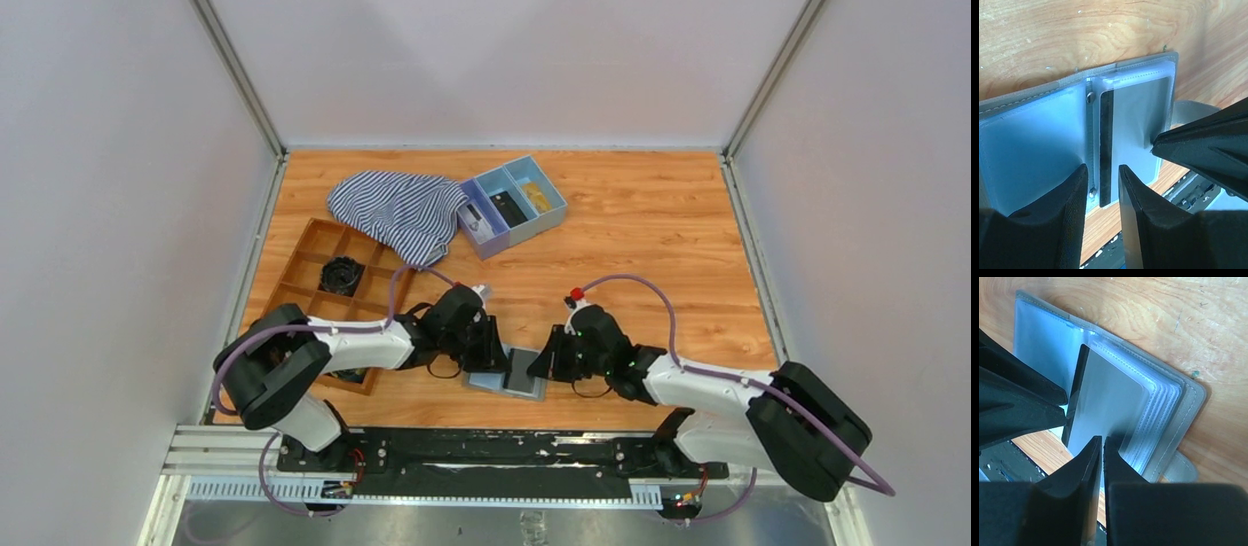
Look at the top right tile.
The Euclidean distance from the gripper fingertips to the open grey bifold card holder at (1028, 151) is 4.9 cm.
